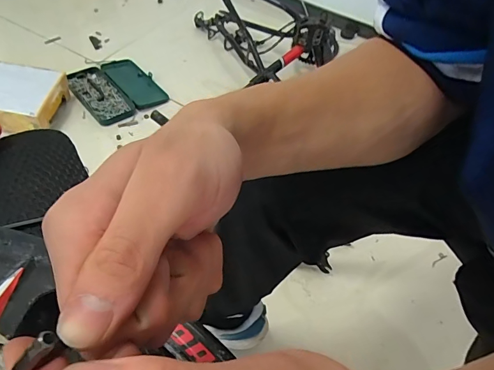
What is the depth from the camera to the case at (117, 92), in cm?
115.9
